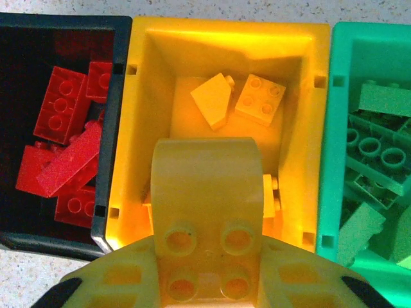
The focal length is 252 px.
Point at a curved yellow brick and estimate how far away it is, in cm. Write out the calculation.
Pixel: (205, 192)
Edge pixels: (152, 223), (262, 221)
Size in the image = sqrt((262 - 152)^2 + (223 - 221)^2) = 110 px
Physical size ≈ 3.2 cm
Distance from the camera = focal length * physical size / size in the image = 252 * 3.2 / 110 = 7.3 cm
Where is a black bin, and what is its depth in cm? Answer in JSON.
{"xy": [64, 20], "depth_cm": 16.4}
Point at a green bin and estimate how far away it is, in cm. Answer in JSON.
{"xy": [328, 128], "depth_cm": 13.9}
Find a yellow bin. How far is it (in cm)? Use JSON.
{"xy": [144, 128], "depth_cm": 16.8}
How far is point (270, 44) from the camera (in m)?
0.154
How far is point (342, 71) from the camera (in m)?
0.140
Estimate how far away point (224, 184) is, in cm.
7.2
